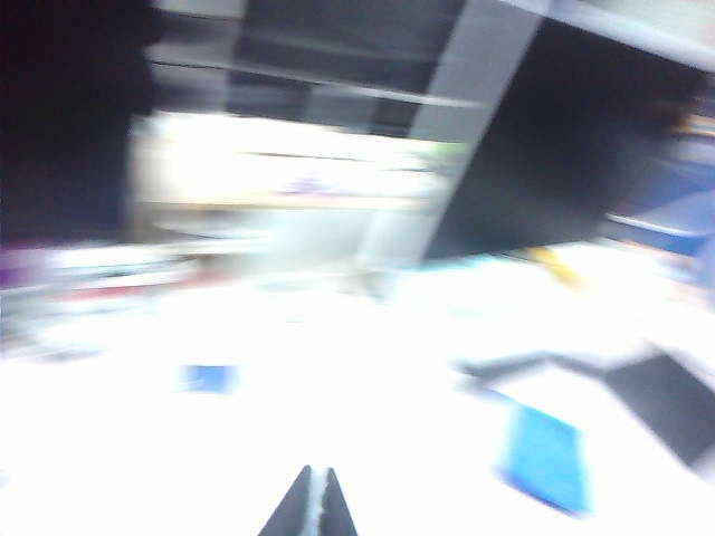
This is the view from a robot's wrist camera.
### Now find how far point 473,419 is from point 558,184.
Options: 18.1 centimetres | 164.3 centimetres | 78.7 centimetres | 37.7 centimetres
37.7 centimetres

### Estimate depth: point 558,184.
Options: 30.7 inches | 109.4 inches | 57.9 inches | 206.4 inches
30.7 inches

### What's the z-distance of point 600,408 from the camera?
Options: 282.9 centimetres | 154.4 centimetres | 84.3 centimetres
84.3 centimetres

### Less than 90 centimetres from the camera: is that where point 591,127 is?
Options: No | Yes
Yes

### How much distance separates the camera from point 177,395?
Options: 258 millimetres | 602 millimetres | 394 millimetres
602 millimetres

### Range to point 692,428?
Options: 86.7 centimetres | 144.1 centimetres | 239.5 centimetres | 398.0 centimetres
86.7 centimetres

